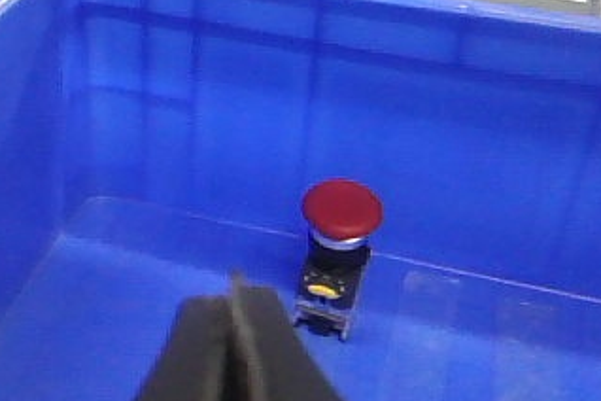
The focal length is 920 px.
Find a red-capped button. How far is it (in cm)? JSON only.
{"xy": [341, 209], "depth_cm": 41.9}
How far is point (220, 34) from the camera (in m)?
0.453
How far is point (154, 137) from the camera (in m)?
0.495
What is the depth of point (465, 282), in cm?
47.6
